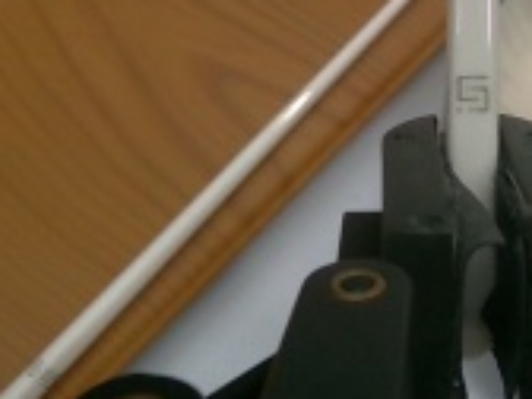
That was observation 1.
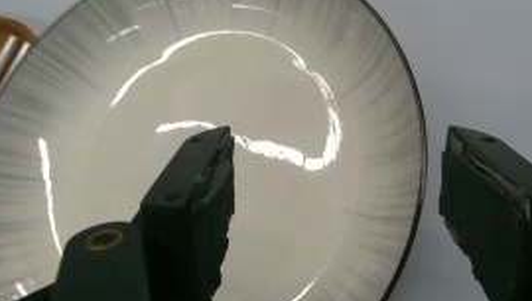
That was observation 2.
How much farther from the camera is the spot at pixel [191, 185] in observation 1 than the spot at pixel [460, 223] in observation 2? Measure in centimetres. 14.4 centimeters
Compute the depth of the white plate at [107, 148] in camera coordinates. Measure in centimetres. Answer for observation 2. 20.7 centimeters
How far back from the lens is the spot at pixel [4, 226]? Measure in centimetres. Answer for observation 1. 23.9 centimeters
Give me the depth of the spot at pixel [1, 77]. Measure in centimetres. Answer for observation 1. 25.6 centimeters
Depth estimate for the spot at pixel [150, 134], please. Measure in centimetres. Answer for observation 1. 24.0 centimeters
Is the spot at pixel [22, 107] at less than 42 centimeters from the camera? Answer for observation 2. yes
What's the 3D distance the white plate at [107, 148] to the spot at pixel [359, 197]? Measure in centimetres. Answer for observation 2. 12.1 centimeters
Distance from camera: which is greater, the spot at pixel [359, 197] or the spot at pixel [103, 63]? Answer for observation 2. the spot at pixel [103, 63]
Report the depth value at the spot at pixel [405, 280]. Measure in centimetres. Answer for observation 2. 15.1 centimeters
